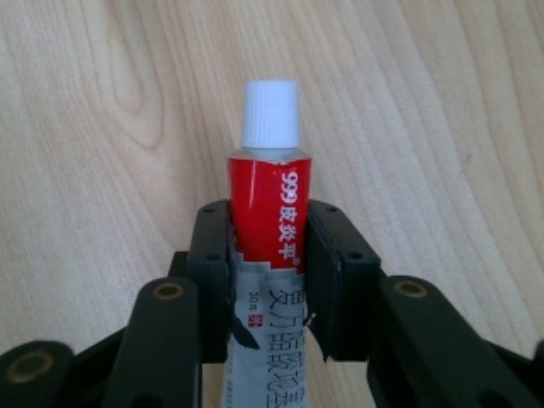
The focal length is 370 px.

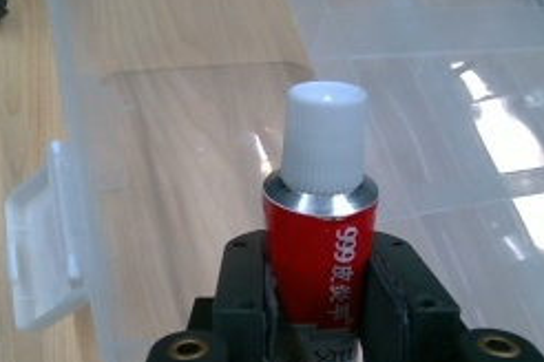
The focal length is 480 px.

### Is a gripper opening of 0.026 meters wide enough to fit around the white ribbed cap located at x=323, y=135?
yes

